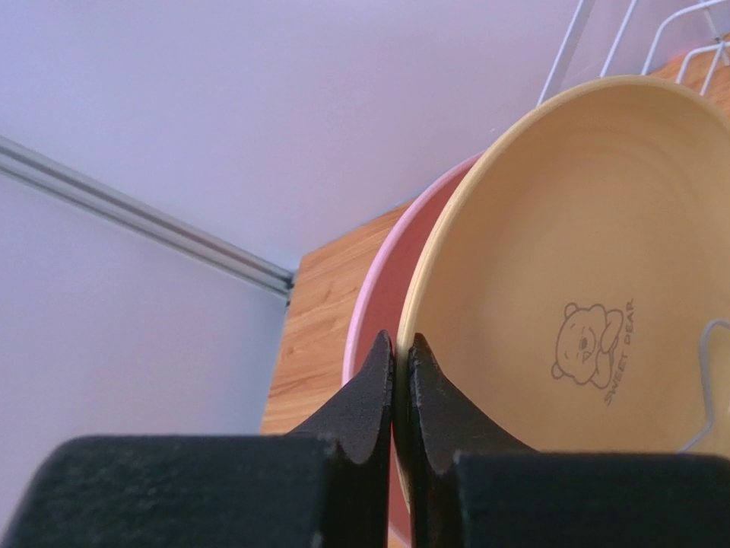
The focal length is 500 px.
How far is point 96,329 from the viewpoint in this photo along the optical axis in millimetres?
631

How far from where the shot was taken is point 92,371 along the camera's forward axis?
0.619 metres

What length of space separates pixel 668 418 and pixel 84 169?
664 mm

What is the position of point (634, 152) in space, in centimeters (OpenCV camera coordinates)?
(9.6, -4.3, 16.8)

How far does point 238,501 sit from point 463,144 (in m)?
0.485

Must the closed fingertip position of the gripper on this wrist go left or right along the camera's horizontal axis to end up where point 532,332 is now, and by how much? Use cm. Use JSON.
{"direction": "right", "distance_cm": 4.6}

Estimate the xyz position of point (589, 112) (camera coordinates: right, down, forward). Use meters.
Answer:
(0.072, -0.052, 0.152)

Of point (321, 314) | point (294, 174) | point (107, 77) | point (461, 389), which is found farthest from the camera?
point (321, 314)

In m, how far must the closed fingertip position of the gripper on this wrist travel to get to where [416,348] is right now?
0.029

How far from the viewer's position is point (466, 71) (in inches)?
16.16

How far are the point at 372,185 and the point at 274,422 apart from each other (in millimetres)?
309

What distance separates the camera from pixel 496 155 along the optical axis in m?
0.136

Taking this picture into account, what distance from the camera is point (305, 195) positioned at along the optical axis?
0.604 metres

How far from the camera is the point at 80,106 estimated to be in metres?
0.534

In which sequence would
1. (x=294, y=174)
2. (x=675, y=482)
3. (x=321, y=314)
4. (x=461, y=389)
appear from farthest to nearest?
(x=321, y=314)
(x=294, y=174)
(x=461, y=389)
(x=675, y=482)

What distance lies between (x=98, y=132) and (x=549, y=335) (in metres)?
0.561

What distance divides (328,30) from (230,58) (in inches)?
3.92

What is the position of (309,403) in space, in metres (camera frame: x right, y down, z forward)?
(-0.061, 0.147, 0.566)

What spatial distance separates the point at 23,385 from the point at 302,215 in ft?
1.202

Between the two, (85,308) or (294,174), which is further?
(85,308)

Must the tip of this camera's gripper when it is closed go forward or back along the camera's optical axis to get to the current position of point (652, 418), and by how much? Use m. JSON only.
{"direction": "forward", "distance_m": 0.042}

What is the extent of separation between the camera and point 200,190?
2.073 feet

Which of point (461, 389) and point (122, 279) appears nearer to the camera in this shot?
point (461, 389)

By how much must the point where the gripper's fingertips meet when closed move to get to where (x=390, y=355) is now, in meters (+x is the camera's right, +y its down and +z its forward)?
(-0.006, -0.001, -0.030)

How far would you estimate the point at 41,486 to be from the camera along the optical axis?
33mm

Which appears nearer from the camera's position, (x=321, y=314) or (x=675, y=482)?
(x=675, y=482)

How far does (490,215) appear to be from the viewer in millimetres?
150
